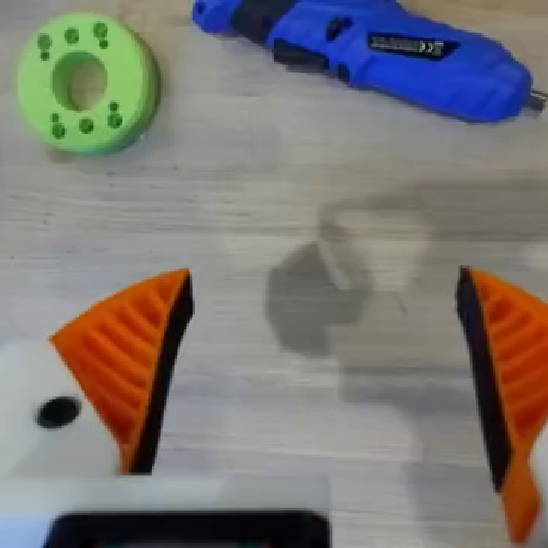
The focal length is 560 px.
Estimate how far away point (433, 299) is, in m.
0.36
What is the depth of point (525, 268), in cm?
35.2
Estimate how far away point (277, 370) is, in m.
0.37
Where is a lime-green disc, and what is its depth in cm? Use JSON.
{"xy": [82, 37], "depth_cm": 35.1}
